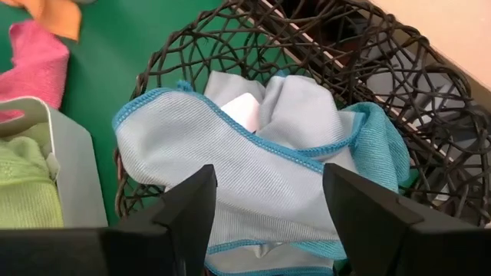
Prompt: Would the tool's pointing direction hit within 0.037 m of the pale blue cloth at pixel <253, 160>? (Y/N)
Response: Y

Prompt: Advance the TCP 0.09 m along its approach direction: would it remain short of the pale blue cloth at pixel <253, 160>? (Y/N)
Response: N

